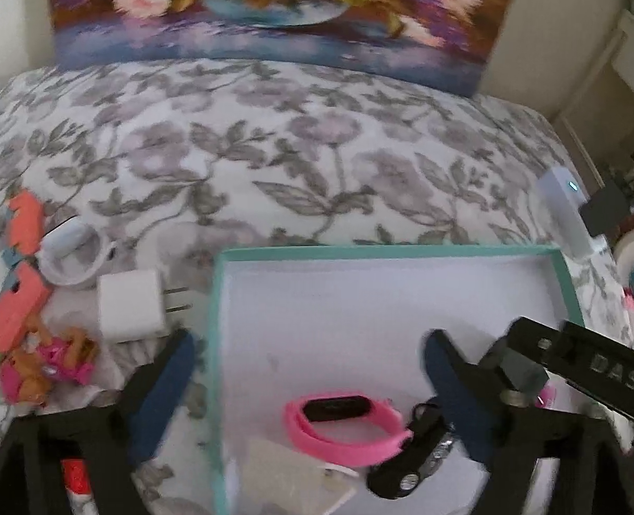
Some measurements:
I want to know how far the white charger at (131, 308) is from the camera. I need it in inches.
6.5 inches
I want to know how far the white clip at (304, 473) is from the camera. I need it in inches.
4.7 inches
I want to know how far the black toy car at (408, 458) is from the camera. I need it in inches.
5.9 inches
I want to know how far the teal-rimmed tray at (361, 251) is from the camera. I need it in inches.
8.1 inches
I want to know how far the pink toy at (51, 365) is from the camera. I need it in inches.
5.3 inches
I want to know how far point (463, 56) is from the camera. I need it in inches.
12.6 inches
